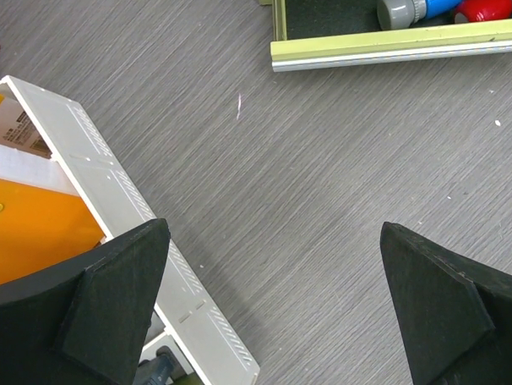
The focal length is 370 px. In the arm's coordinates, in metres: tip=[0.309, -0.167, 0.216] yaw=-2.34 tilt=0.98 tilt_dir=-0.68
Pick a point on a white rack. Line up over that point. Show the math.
White rack: at (198, 327)
Spot straight below the gripper: (305, 223)
Error right in the image ≈ -0.084 m
Error up in the image ≈ -0.084 m
Image right, in the arm's axes = (cos(yaw), sin(yaw)) = (cos(-2.34), sin(-2.34)) = (-0.696, -0.718)
Image up, in the arm's axes = (-sin(yaw), cos(yaw)) = (0.718, -0.696)
Move = error right · image right + error up · image up = -0.084 · (-0.696, -0.718) + (-0.084) · (0.718, -0.696) = (-0.002, 0.119) m
Goal = tip + move = (0.309, -0.167) + (-0.002, 0.119) = (0.307, -0.048) m
Length of the move = √((-0.002)² + 0.119²) = 0.119 m
Lined up already (within 0.02 m)? 0.119 ≥ 0.02, so no
